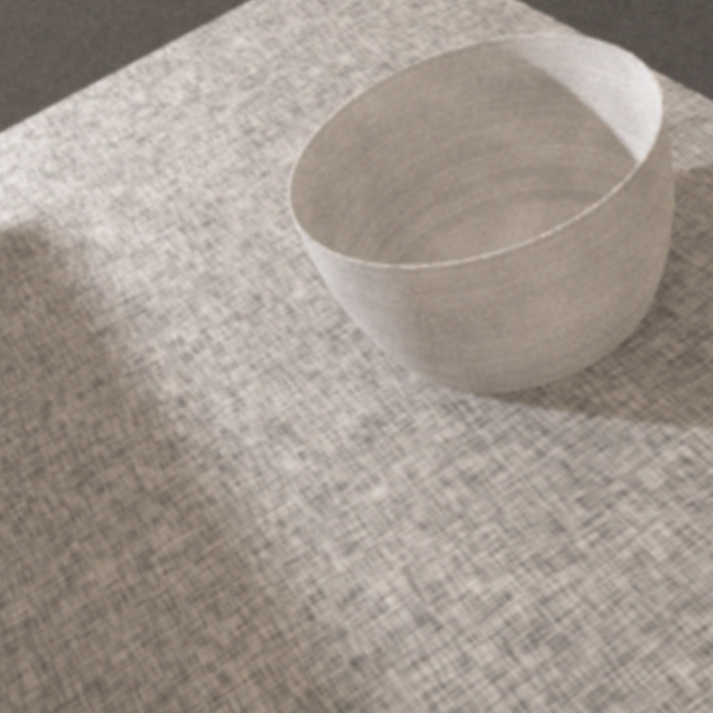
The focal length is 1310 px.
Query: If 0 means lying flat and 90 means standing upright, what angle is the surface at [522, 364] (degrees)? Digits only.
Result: 72
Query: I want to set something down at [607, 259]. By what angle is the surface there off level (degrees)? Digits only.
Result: 85
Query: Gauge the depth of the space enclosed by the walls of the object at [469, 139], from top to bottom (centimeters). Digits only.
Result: 13
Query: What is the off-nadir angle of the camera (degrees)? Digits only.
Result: 51
